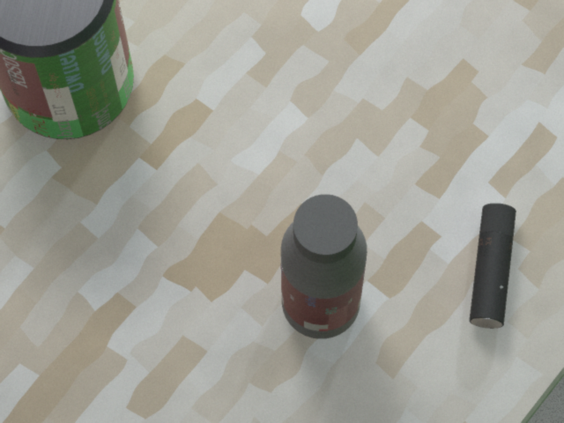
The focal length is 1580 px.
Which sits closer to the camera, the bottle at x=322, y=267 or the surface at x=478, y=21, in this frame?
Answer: the bottle at x=322, y=267
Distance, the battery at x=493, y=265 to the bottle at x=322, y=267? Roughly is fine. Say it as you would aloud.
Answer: thirteen centimetres
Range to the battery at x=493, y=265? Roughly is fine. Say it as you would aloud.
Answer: eighty-three centimetres
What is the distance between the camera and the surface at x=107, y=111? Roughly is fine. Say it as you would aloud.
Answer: eighty-six centimetres
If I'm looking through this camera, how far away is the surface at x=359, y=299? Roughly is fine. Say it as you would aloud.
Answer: eighty-one centimetres
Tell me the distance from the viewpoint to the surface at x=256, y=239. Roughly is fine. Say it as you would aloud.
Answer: eighty-six centimetres
